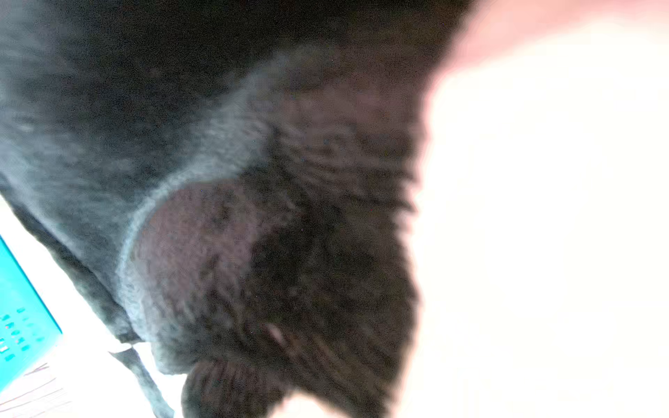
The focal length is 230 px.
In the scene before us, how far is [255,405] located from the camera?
0.071 metres

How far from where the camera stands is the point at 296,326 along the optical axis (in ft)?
0.237

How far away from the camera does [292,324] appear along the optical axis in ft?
0.239

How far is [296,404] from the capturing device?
0.224ft

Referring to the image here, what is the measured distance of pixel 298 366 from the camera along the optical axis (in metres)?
0.071
